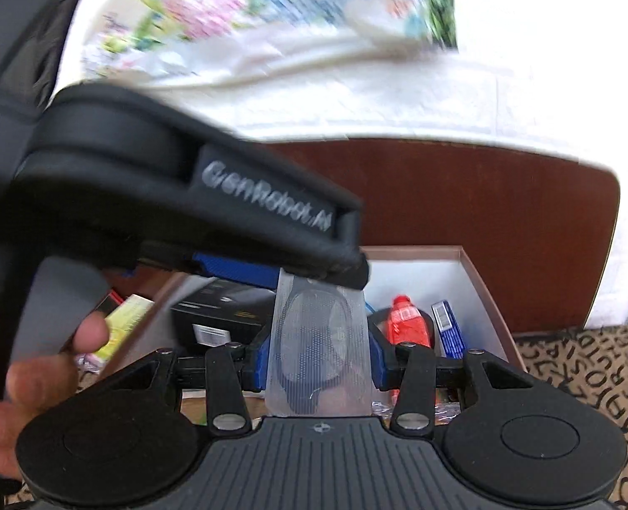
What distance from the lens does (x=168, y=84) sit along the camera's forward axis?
12.13 inches

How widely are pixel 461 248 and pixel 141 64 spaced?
42.4 centimetres

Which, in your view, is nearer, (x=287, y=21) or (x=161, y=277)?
(x=287, y=21)

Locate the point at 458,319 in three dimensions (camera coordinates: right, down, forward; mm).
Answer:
(141, 63, 278)

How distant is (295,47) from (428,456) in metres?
0.337

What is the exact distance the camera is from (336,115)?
31.9 centimetres

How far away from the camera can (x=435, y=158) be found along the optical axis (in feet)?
0.951

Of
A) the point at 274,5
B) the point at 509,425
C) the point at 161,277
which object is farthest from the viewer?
the point at 161,277

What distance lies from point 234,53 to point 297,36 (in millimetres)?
68

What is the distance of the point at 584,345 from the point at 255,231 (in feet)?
1.504

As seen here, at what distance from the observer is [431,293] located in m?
0.331

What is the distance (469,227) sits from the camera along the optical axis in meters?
0.311

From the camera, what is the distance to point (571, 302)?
321mm

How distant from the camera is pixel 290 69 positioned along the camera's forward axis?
0.291m

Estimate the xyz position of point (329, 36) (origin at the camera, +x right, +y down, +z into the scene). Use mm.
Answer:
(14, -218, 258)

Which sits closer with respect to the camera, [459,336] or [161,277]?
[459,336]

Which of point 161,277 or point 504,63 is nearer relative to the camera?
point 504,63

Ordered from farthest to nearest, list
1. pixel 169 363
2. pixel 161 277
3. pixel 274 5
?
pixel 161 277 → pixel 274 5 → pixel 169 363

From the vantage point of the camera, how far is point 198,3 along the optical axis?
235 millimetres

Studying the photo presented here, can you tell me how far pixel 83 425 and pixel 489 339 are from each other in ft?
0.837

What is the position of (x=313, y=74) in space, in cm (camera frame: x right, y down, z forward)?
(-0.2, -19.8, 30.2)

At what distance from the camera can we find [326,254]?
0.234 feet

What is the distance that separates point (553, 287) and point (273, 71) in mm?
428
